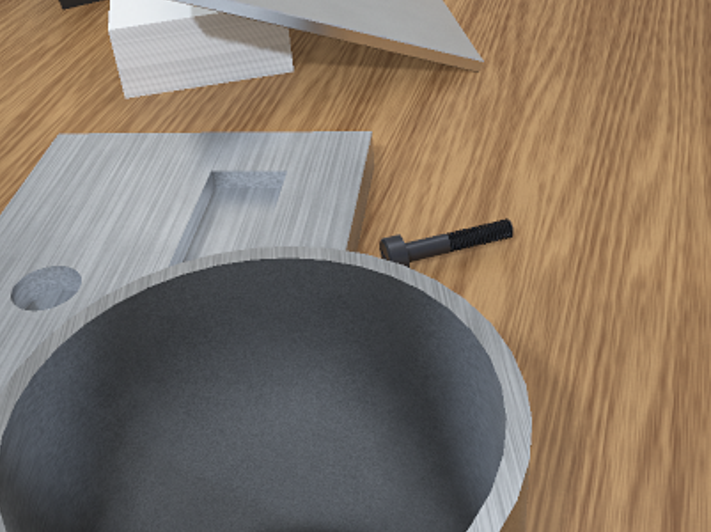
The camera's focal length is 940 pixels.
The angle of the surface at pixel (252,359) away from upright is 0°.
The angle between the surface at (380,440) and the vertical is 0°.
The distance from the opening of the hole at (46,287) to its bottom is 1 centimetre.
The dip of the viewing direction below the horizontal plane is 38°.
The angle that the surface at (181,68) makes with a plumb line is 0°.
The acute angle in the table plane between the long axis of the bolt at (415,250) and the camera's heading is 77°.
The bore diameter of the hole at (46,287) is 2 centimetres.
